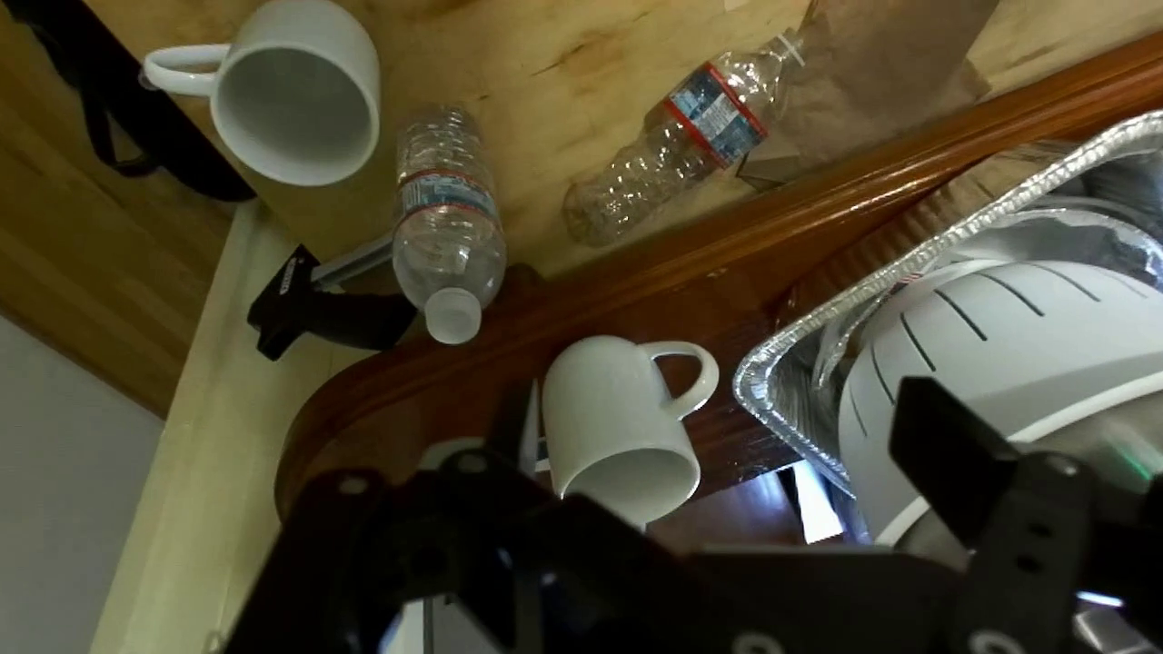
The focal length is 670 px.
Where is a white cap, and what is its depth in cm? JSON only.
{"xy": [454, 305], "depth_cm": 33.7}
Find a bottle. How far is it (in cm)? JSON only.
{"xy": [704, 123], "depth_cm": 45.4}
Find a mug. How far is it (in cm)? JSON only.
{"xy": [293, 84], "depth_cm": 41.5}
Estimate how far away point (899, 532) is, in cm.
33.9
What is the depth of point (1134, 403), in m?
0.297
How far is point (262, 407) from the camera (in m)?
0.740
